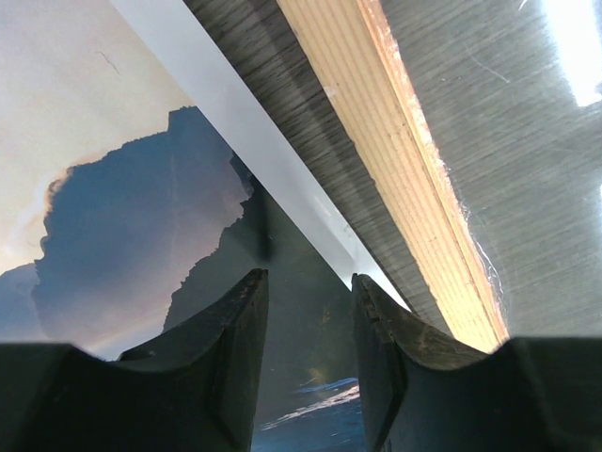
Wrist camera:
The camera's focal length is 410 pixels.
How far does the point at [143, 38] sit from the point at [253, 119]? Give it in mm. Answer in a sentence.
Answer: That's roughly 36 millimetres.
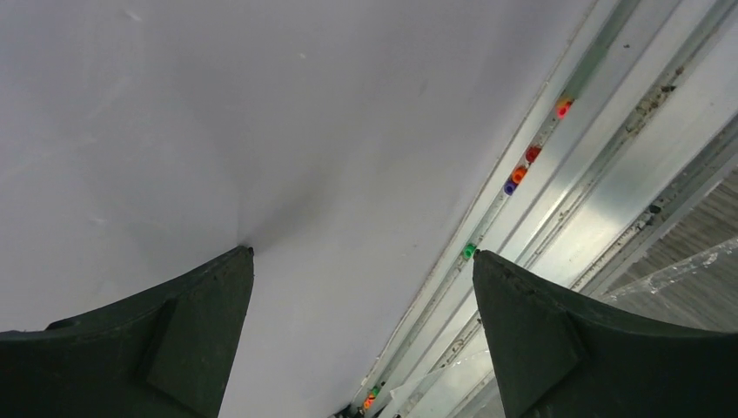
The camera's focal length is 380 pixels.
How far does the point at [171, 356] sit from the point at [429, 74]? Give it in mm. Answer in a sentence.
Answer: That's roughly 124 millimetres.
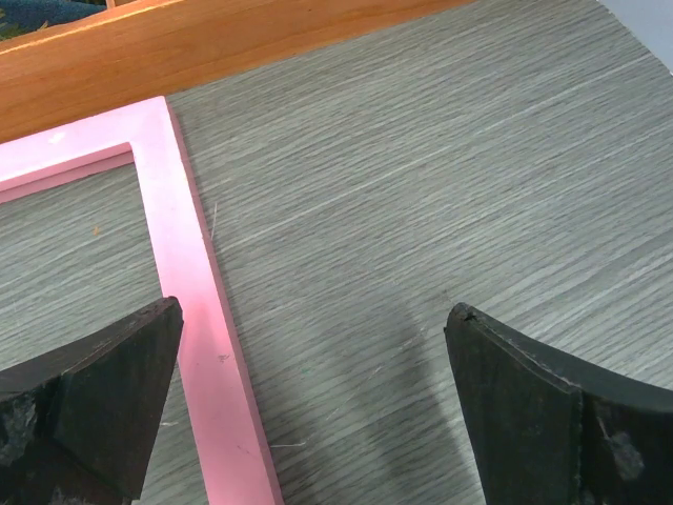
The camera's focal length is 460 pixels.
How far does the point at [172, 76] sit from the point at [60, 457]? Give it in mm. Answer in a sentence.
Answer: That's roughly 188 millimetres.
